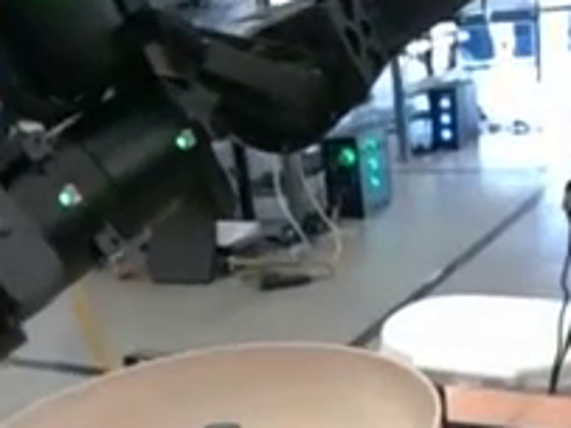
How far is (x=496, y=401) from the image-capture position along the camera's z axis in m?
0.78

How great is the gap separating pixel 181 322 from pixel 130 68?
3.17 m

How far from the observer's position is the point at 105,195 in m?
0.36

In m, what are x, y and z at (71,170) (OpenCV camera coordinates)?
(-0.082, -0.016, 0.358)

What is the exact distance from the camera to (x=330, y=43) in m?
0.40

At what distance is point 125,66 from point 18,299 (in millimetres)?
116

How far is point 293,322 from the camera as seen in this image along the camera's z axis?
3.33 m

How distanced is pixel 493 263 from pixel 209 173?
3.39 meters

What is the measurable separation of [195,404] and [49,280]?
0.451 ft

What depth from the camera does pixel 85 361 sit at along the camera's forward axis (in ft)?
10.60

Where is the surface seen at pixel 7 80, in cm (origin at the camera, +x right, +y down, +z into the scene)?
(-10.9, -5.2, 37.3)

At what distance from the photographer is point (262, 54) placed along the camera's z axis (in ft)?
1.28

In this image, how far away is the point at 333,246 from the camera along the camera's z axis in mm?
4217

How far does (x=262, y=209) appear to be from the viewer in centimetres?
437.2

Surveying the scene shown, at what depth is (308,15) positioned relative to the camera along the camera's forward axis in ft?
1.32

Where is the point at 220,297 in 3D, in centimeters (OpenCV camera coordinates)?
(-26.3, 34.5, 374.6)
